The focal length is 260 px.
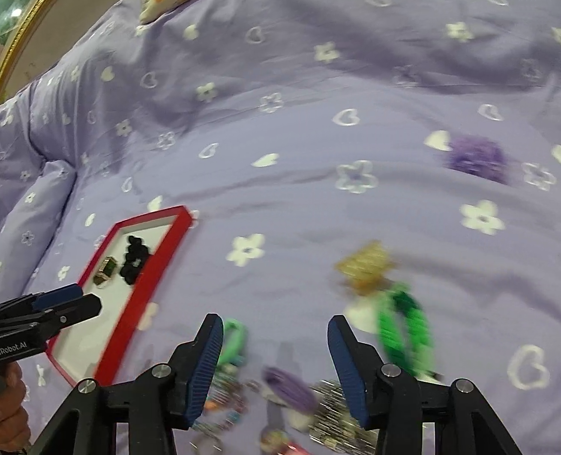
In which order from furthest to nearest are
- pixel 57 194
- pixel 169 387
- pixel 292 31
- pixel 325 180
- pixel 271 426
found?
1. pixel 57 194
2. pixel 292 31
3. pixel 325 180
4. pixel 271 426
5. pixel 169 387

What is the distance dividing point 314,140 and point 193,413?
369 mm

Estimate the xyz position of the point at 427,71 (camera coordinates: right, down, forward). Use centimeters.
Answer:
(23.8, -26.0, 32.7)

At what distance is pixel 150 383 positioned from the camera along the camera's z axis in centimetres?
6.3

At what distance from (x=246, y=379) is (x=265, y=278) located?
98 mm

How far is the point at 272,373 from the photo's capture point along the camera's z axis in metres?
0.167

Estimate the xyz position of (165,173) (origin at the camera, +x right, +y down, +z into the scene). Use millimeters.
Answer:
(-233, -115, 496)

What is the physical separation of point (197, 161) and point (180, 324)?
31.3 cm

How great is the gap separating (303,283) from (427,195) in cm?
15.5

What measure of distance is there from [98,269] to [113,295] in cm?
10.7

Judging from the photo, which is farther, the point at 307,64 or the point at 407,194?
the point at 307,64

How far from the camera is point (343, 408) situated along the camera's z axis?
138 millimetres

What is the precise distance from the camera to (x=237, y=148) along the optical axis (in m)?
0.427

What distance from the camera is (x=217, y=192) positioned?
38.3cm

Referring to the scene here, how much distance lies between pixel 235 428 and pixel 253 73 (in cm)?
54.2

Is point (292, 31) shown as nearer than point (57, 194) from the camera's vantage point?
Yes

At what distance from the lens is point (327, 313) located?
203 mm

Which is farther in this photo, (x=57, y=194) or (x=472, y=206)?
(x=57, y=194)

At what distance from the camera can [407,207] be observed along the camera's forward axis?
9.52 inches

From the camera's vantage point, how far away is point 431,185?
24.2 centimetres

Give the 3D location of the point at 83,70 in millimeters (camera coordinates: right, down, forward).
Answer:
(-500, -427, 448)

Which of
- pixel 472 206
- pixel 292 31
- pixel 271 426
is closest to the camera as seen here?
pixel 271 426

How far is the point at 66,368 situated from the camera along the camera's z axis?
0.840ft
